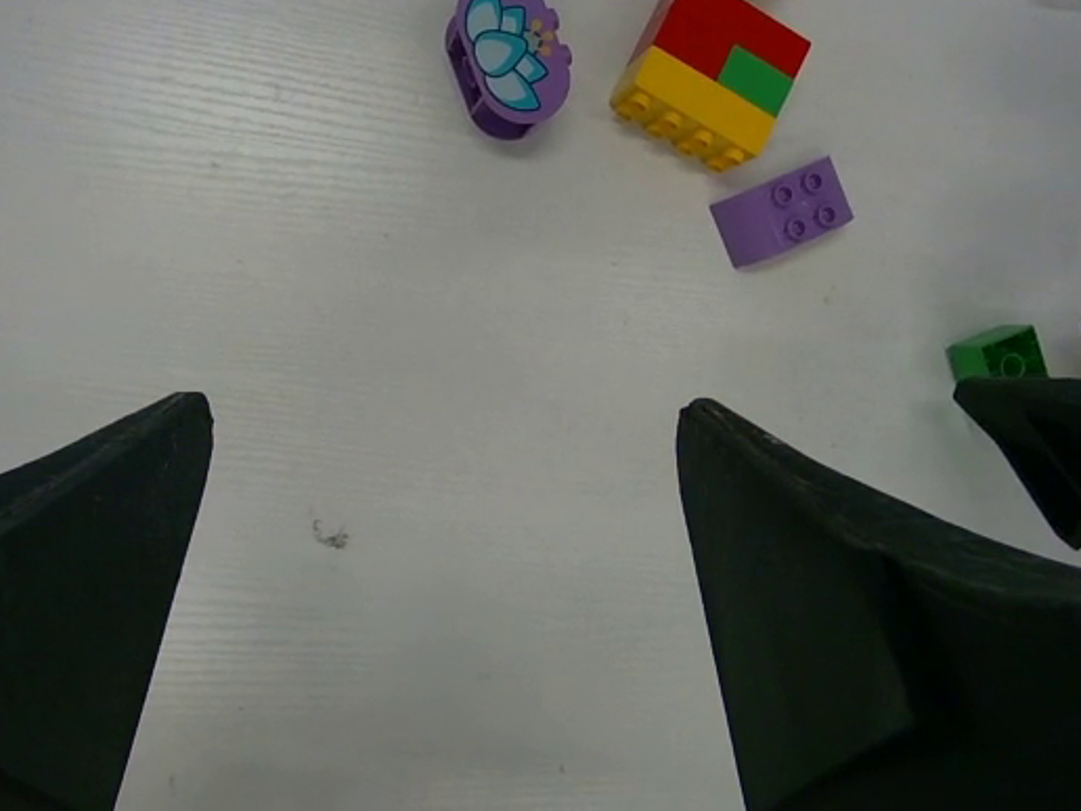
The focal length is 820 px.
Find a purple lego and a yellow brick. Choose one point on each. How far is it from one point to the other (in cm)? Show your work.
Purple lego: pixel (780, 214), depth ≈ 35.8 cm
Yellow brick: pixel (681, 107), depth ≈ 34.0 cm
Gap in the image plane ≈ 6.4 cm
Depth gap = 35.8 - 34.0 = 1.8 cm
Total distance = √(gap in the image plane² + depth gap²) = √(6.4² + 1.8²) = 6.6 cm
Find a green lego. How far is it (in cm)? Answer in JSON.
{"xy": [1004, 351], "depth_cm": 37.9}
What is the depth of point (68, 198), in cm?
32.7
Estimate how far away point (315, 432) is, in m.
0.342
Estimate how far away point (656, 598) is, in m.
0.366
